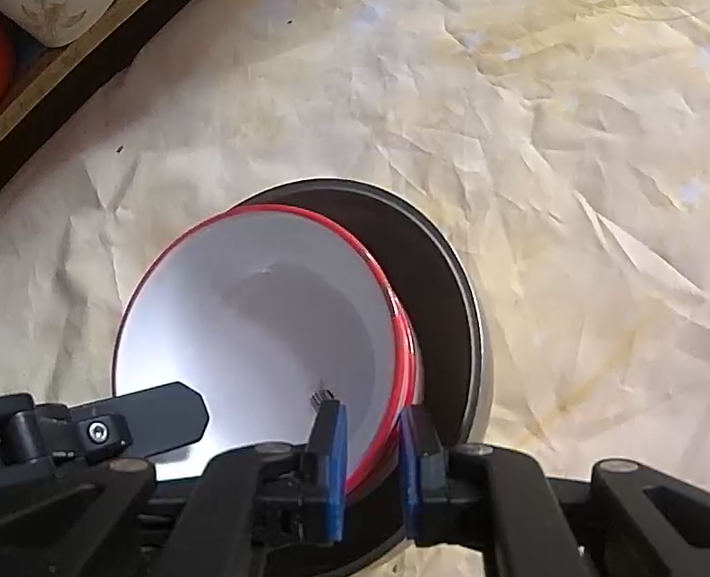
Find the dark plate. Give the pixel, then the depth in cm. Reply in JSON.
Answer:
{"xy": [441, 283], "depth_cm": 18.2}

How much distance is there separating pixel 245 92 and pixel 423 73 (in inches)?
3.89

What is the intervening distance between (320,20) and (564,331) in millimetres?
203

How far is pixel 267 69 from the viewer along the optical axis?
0.322 meters

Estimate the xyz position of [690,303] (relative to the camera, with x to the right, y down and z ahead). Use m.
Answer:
(0.104, 0.005, 0.188)

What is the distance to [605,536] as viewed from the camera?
0.079 metres

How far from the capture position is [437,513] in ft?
0.317

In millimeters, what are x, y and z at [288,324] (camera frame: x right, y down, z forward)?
(-17, 10, 174)

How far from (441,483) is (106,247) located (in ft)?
0.906

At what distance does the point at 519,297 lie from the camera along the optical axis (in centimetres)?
21.7

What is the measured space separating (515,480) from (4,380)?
1.090 ft

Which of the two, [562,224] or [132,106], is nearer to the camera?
[562,224]

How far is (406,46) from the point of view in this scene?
284 millimetres

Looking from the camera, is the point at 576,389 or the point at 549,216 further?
the point at 549,216

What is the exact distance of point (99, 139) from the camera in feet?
1.179

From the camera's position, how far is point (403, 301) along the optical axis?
7.32 inches

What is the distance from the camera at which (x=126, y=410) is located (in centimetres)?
13.5

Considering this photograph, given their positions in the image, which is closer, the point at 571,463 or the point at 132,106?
the point at 571,463
